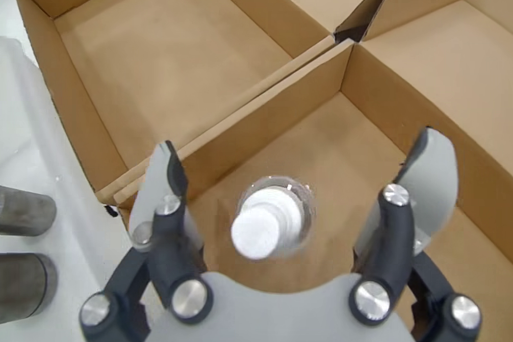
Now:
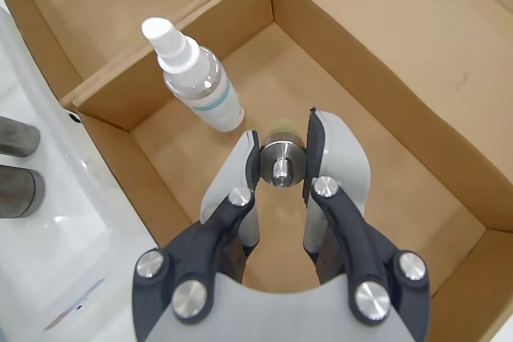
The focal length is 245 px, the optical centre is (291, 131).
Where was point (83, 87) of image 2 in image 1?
[129, 178]
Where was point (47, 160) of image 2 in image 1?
[62, 243]
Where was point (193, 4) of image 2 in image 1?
[269, 78]
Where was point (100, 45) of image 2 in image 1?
[139, 105]
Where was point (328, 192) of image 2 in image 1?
moved
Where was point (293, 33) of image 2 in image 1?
[366, 107]
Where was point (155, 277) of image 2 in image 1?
on the gripper
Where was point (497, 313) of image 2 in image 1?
out of view
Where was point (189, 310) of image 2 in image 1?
on the gripper
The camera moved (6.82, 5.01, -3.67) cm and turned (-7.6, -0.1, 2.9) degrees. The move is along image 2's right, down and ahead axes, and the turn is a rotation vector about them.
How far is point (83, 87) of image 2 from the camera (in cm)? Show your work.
Match in image 1: (129, 178)
Lens distortion: too large to triangulate
Estimated depth ≈ 19.8 cm
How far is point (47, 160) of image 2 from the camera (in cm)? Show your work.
Match in image 1: (62, 243)
Lens distortion: too large to triangulate
Estimated depth ≈ 25.3 cm
